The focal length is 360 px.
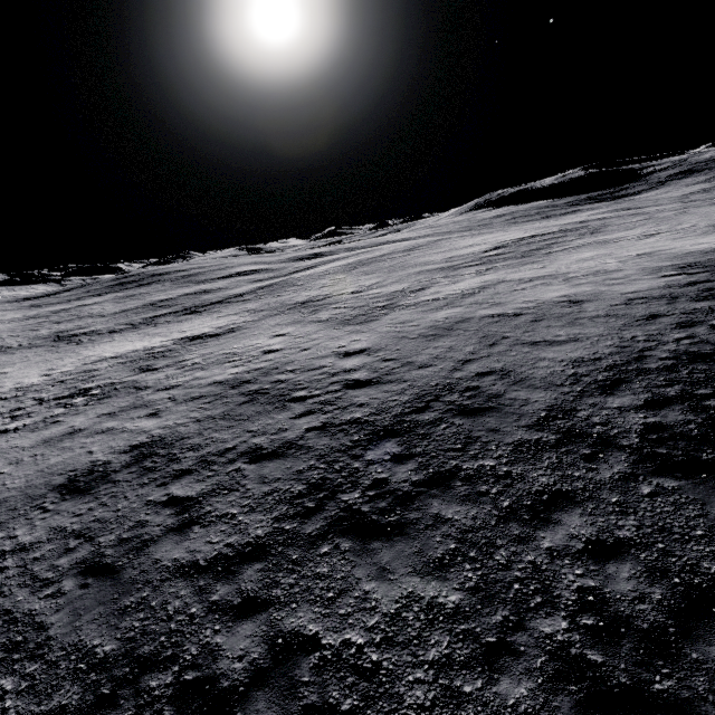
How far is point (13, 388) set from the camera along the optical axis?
24.2 meters

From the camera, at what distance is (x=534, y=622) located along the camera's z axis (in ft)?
16.4

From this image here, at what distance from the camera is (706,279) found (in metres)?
13.0

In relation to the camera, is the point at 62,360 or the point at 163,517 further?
the point at 62,360

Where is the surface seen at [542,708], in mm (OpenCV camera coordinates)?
(2182, 4146, 4219)

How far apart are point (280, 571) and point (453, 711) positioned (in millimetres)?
3428

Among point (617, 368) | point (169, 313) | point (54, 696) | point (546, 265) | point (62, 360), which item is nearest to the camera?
point (54, 696)

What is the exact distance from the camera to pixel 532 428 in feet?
27.2

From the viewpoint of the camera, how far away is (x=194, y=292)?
59625 mm

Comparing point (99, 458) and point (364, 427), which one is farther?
point (99, 458)

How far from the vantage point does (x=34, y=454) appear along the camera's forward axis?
43.6ft

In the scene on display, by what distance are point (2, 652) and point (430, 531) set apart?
791 cm

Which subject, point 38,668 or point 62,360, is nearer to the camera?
point 38,668

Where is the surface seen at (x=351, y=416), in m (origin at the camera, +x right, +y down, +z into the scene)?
(-0.18, 1.76, 10.70)

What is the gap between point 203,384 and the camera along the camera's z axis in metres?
16.5

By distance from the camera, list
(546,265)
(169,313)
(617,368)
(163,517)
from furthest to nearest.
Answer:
(169,313), (546,265), (617,368), (163,517)

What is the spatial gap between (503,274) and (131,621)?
21.9 meters

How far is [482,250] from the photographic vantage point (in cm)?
3344

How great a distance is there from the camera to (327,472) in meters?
8.74

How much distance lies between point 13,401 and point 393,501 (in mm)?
25026

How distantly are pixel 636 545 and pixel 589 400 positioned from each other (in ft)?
12.5

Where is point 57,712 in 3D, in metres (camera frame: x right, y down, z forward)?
(-4.50, 5.32, 5.36)

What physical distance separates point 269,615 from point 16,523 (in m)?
8.49
